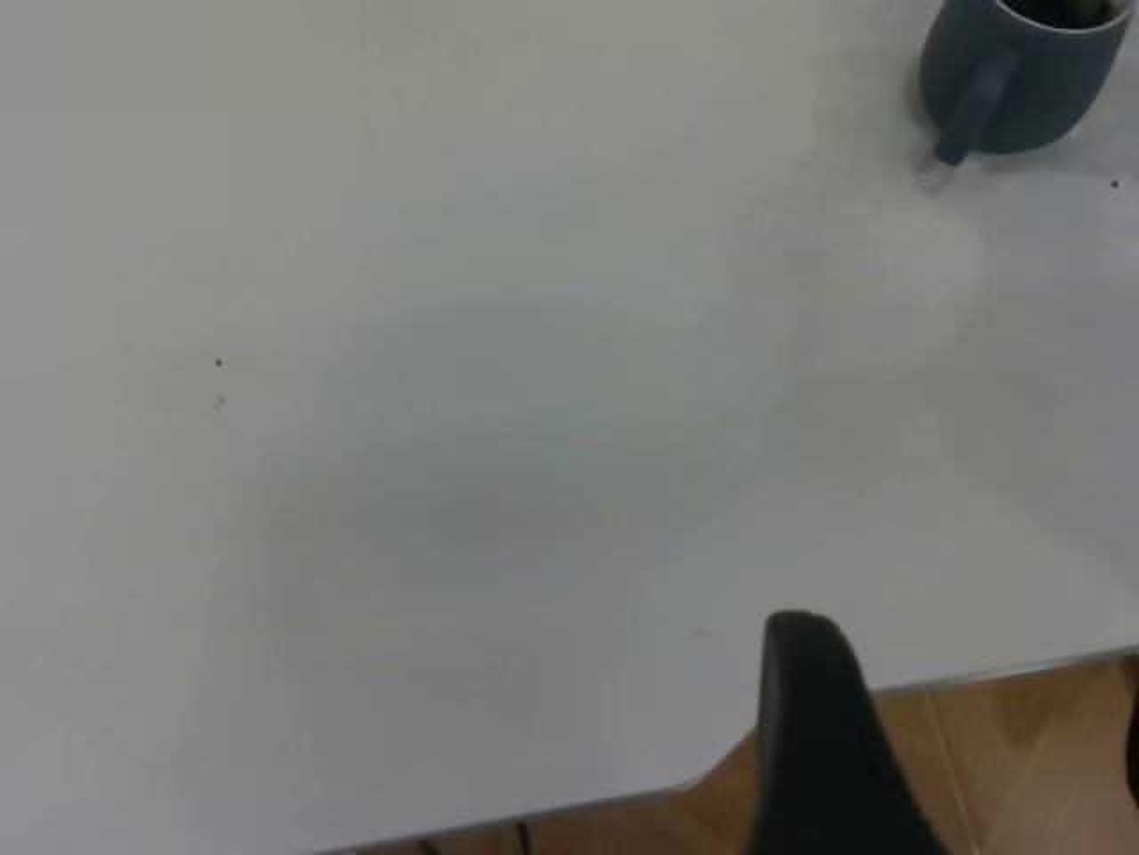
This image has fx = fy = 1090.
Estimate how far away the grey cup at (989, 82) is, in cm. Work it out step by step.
Actual size ≈ 9.3 cm
Opposite edges: (919, 82), (1104, 82)
Size in pixels = 1104 - 919 = 185 px
Depth = focal length * actual size / size in pixels = 1090 * 9.3 / 185 = 54.8 cm
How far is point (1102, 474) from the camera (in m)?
0.52
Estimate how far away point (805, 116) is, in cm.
61.1
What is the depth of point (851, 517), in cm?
51.2
